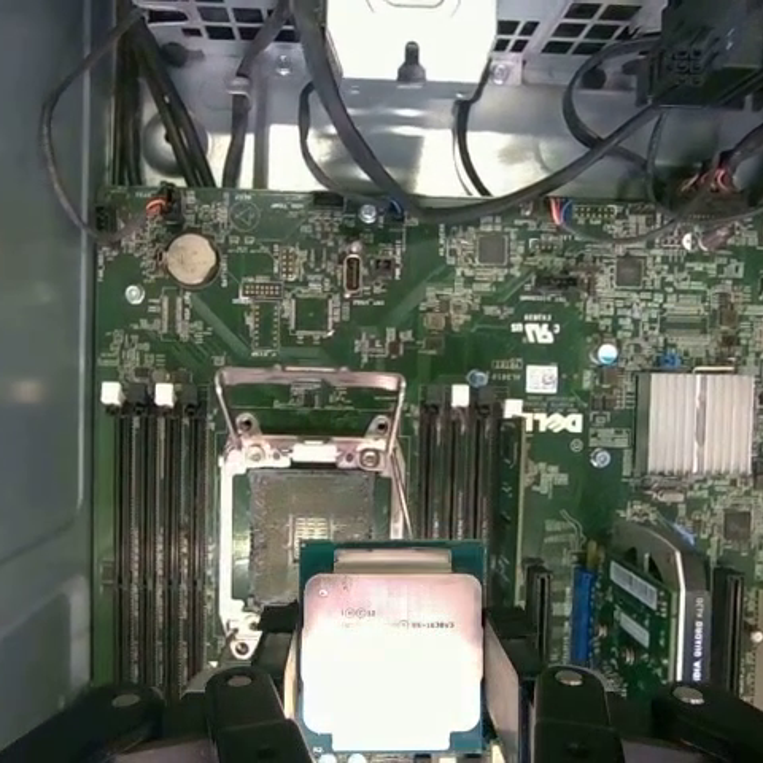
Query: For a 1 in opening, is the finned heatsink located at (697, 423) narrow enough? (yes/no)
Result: No
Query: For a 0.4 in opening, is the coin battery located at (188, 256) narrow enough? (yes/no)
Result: No
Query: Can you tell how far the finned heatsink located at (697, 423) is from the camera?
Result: 10.2 in
